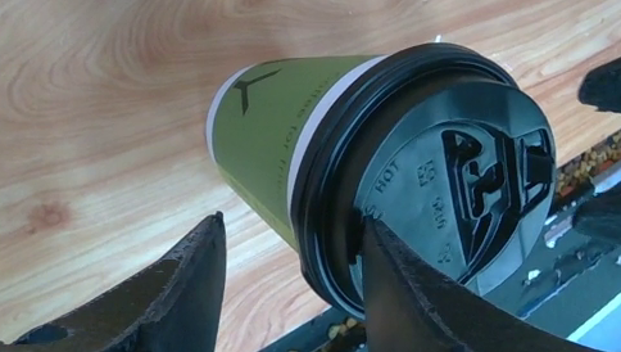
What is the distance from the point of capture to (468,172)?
165mm

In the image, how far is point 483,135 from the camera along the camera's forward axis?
16.1 centimetres

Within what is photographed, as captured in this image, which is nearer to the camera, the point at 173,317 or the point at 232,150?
the point at 173,317

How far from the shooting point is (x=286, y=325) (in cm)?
30.2

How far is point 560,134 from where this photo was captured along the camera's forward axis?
39.1 centimetres

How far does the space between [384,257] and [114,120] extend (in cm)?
15.3

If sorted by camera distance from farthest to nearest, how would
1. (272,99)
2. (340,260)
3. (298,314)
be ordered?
1. (298,314)
2. (272,99)
3. (340,260)

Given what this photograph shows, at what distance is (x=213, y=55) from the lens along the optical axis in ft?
0.79

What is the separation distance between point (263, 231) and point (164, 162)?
0.06 meters

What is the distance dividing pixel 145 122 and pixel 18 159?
0.167ft

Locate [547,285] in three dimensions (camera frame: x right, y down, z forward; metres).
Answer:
(0.180, 0.084, 0.428)

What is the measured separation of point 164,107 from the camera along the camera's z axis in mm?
236

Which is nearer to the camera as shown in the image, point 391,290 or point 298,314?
point 391,290

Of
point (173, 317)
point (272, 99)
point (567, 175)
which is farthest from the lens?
point (567, 175)

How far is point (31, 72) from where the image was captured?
0.671ft

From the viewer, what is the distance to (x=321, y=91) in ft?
0.53

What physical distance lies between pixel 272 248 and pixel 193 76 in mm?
97

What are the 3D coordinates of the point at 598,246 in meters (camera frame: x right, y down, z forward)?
(0.232, 0.056, 0.452)

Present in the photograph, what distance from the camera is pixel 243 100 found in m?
0.21

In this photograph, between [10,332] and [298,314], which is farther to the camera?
[298,314]

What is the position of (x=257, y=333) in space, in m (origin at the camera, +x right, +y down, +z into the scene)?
(-0.028, 0.082, 0.293)

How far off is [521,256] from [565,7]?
0.793ft
